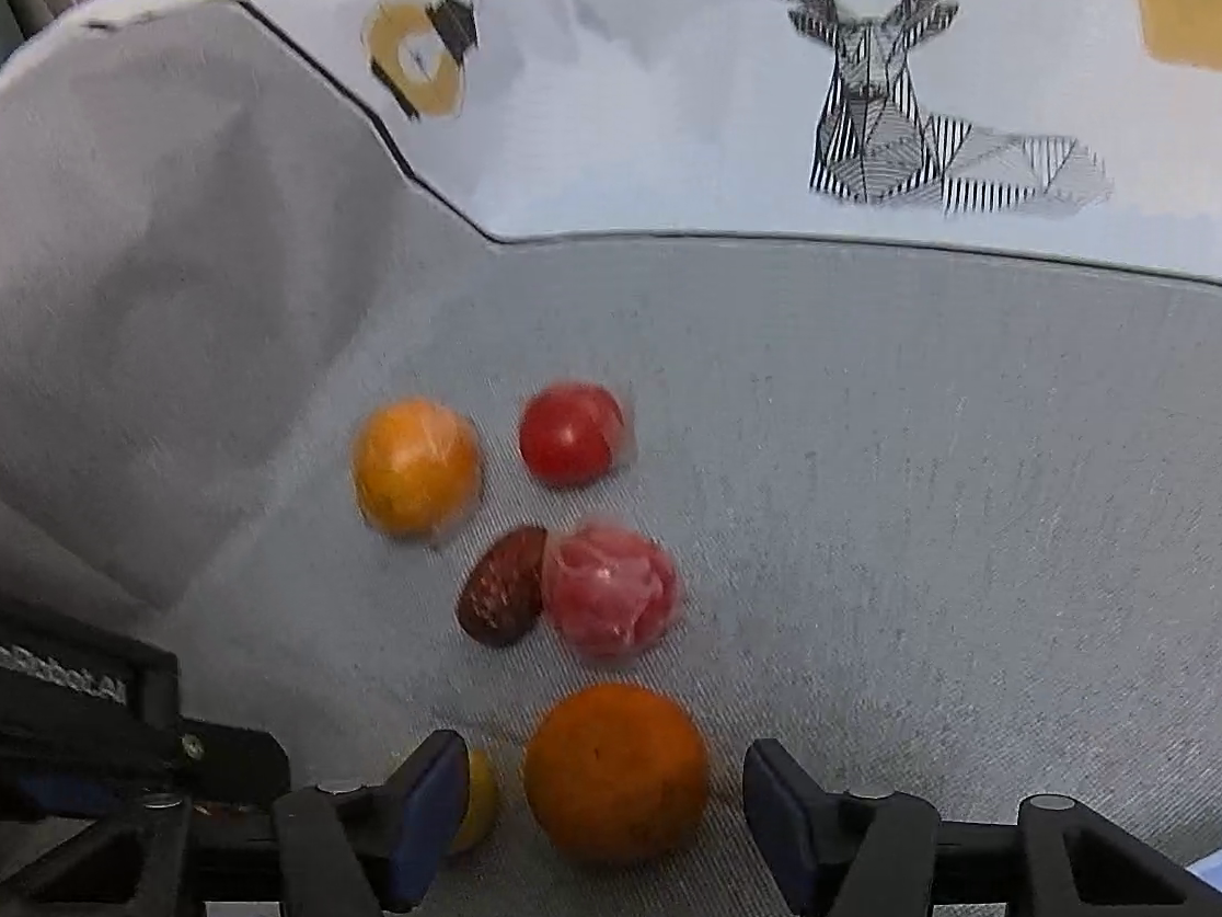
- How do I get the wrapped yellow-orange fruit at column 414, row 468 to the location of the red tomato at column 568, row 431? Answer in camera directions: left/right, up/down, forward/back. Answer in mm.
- Right by 43 mm; up by 10 mm; forward by 0 mm.
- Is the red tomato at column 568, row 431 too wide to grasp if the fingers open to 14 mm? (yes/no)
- Yes.
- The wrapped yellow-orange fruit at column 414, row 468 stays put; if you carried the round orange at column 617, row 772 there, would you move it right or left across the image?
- Left.
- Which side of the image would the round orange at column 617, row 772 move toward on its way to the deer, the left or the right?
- Right.
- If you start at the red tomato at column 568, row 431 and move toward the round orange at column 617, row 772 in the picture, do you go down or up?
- Down.
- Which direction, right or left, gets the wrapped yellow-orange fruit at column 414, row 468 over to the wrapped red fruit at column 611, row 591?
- Right.
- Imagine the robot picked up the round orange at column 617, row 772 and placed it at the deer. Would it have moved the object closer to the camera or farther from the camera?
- Farther.
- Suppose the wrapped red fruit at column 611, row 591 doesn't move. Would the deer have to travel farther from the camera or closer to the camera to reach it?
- Closer.
